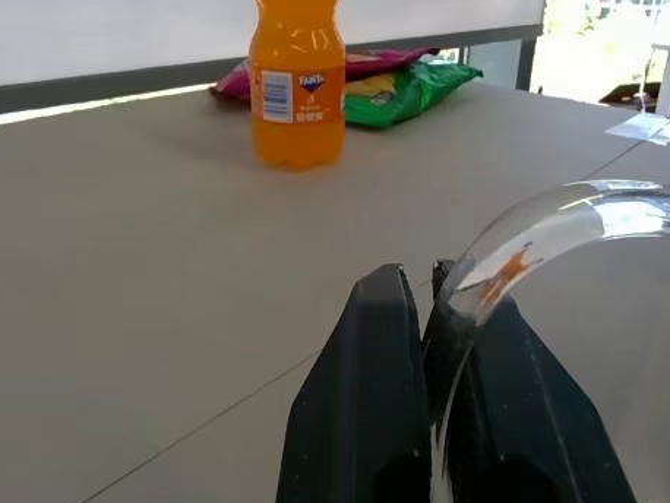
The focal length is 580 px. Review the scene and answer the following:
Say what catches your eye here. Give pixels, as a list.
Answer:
- clear handle [620, 208]

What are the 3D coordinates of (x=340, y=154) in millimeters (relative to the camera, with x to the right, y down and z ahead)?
(4, -71, 418)

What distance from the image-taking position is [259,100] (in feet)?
1.252

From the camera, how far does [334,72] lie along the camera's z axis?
373 mm

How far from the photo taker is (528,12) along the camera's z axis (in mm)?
1366

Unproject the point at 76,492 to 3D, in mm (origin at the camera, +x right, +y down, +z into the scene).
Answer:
(-70, 65, 159)

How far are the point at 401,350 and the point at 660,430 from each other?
5.39 inches

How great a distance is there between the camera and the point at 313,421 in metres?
0.065

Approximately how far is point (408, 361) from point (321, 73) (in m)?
0.327

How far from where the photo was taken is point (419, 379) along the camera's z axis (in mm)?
65

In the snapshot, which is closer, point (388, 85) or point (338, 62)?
point (338, 62)

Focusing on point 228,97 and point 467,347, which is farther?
point 228,97

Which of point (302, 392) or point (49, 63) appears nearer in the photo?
point (302, 392)

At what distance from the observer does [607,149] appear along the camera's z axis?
458 mm

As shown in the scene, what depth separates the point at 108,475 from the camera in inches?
6.44

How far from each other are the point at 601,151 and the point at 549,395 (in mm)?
444

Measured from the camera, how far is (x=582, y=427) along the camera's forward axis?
2.49 inches

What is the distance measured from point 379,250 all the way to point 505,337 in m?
0.216
